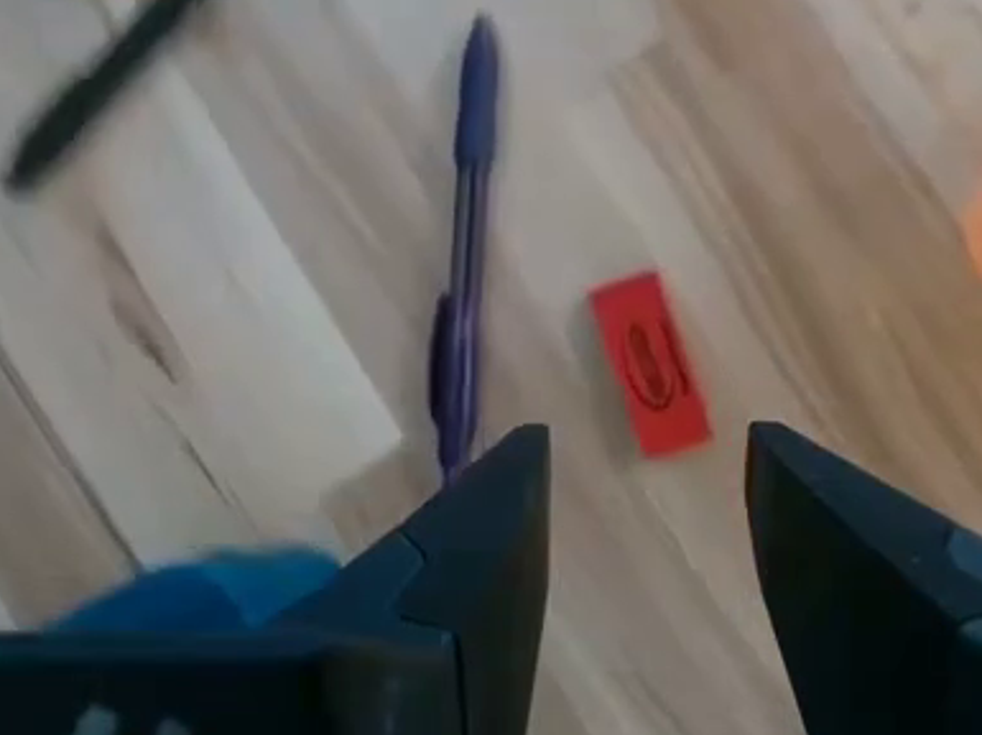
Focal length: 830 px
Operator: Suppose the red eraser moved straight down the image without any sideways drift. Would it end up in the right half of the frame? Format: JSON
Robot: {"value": "yes"}
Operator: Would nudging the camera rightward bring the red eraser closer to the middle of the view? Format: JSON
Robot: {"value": "yes"}
